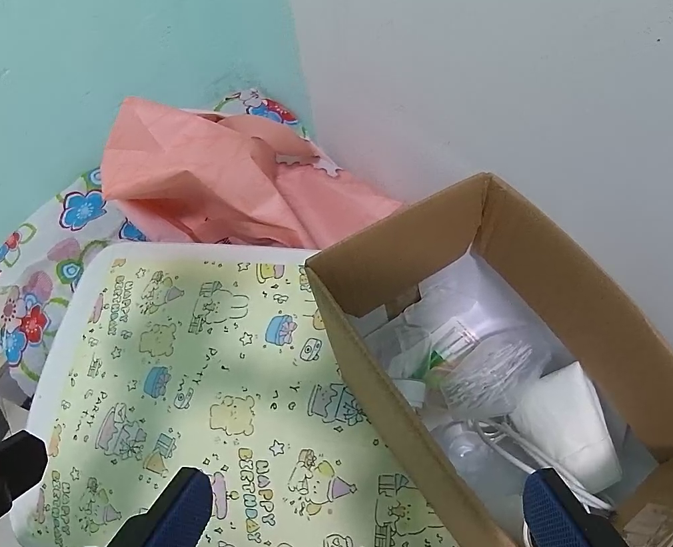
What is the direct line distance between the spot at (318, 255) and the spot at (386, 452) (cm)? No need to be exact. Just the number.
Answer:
17
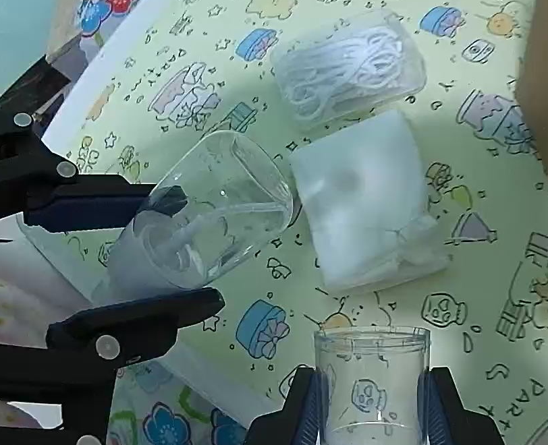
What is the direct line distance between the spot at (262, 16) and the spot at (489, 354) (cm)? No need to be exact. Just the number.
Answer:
28
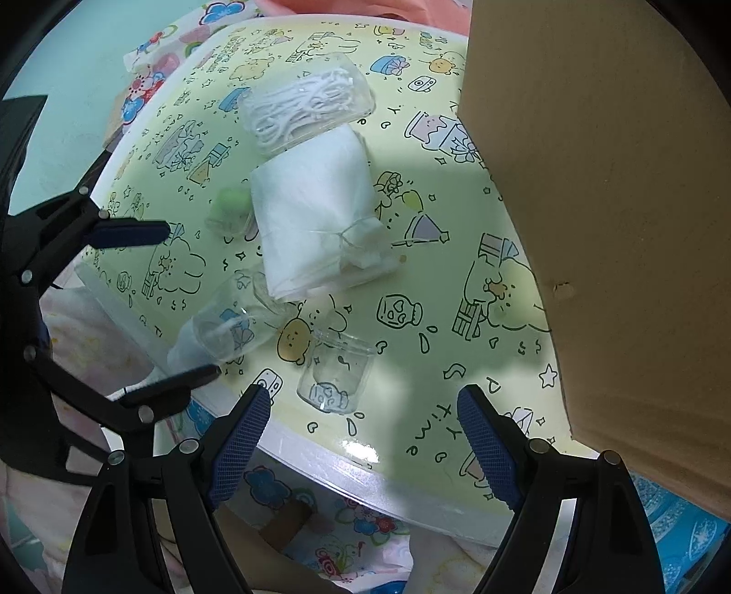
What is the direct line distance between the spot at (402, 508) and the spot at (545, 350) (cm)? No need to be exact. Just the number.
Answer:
12
